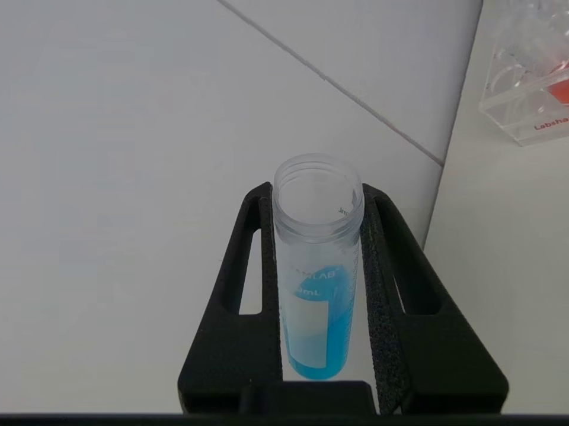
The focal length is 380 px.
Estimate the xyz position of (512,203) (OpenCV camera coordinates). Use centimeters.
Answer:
(22.7, -0.9, 37.9)

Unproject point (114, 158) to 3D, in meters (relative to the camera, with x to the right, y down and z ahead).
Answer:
(-0.138, -0.044, 0.308)

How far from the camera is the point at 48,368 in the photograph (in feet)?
0.881

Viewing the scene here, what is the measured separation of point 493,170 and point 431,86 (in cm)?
14.7

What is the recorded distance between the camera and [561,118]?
33.2 centimetres

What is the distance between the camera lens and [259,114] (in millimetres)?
372

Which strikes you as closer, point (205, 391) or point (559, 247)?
point (205, 391)

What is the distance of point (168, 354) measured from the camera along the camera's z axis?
0.307 m

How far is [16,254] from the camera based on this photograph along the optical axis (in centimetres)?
26.9

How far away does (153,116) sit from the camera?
1.065ft

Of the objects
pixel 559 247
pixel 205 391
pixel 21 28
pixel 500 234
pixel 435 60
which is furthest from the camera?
pixel 435 60

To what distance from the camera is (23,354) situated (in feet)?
0.860

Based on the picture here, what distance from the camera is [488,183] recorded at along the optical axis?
41.1cm

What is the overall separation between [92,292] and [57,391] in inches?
2.81

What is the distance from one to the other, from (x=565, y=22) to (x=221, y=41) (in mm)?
305

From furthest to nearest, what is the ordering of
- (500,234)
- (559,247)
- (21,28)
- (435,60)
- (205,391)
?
(435,60) → (500,234) → (559,247) → (21,28) → (205,391)

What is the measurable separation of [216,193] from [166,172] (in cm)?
4.6

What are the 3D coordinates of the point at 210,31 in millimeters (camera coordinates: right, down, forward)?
(-69, -170, 354)

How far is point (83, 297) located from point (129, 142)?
0.128 meters

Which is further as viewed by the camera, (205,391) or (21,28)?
(21,28)

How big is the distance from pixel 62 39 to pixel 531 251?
0.437 metres

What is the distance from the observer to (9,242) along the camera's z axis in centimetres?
26.8
